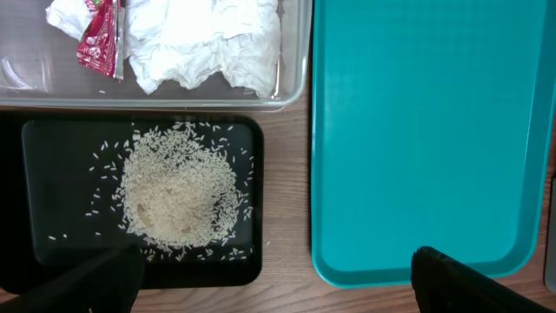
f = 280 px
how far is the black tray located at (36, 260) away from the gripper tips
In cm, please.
36.7
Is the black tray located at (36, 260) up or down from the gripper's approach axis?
down
